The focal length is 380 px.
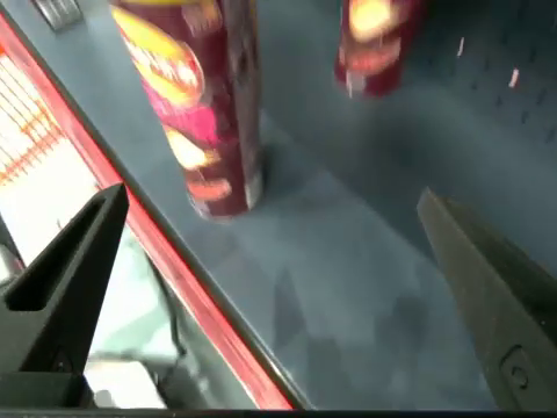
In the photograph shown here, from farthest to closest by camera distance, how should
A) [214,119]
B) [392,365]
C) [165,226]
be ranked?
[165,226], [392,365], [214,119]

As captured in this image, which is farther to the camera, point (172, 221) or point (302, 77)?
point (302, 77)

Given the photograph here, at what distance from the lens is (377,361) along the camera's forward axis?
0.896 feet

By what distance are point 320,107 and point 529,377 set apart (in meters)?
0.332

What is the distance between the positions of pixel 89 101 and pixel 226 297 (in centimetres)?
26.0

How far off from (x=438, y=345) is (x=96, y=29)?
490 mm

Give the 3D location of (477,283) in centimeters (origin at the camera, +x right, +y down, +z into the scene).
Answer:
(4.8, 1.8, 9.6)

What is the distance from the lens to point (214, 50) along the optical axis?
17.3 cm

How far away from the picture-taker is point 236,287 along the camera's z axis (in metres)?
0.297

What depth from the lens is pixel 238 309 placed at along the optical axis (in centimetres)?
28.9

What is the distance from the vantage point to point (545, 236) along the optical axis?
1.044ft

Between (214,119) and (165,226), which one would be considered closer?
(214,119)

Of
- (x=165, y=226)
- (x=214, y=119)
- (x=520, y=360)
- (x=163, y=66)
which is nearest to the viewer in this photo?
(x=520, y=360)

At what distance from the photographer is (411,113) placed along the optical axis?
377 millimetres

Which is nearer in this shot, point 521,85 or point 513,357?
point 513,357

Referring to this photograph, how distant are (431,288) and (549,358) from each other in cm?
23.6

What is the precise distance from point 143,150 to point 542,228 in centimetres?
35.3

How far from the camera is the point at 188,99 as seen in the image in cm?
19.8

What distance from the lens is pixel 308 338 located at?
280 millimetres

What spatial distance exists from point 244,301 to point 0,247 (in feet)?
1.142

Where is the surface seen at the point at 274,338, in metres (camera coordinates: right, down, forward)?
(-0.004, 0.095, 0.280)

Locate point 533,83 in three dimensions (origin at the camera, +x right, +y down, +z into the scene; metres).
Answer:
(0.220, -0.109, 0.344)

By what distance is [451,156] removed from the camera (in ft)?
1.161
